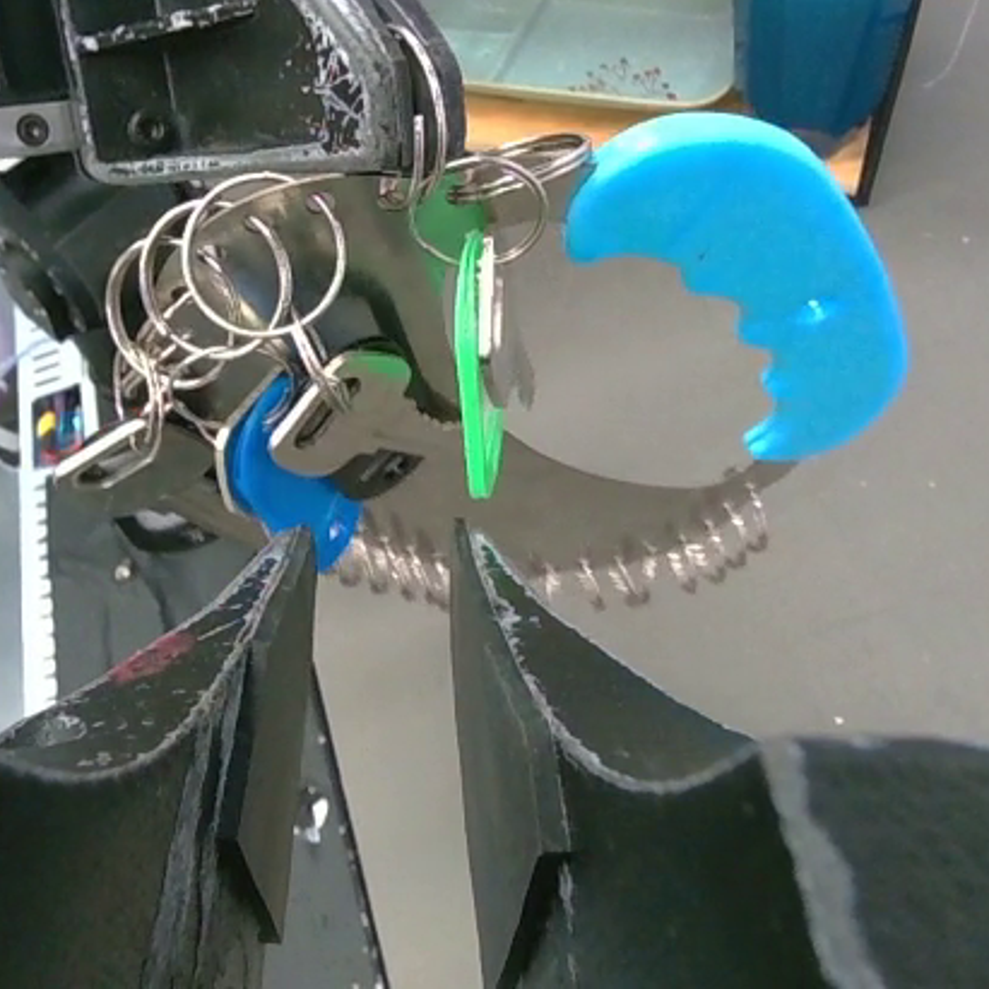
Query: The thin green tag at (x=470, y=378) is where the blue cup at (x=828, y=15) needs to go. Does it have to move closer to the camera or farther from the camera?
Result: closer
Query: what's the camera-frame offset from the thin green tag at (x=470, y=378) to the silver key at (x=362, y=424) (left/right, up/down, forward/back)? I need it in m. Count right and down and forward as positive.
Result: -0.016, 0.006, 0.016
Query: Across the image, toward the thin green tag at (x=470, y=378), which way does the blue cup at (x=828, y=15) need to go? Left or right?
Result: left
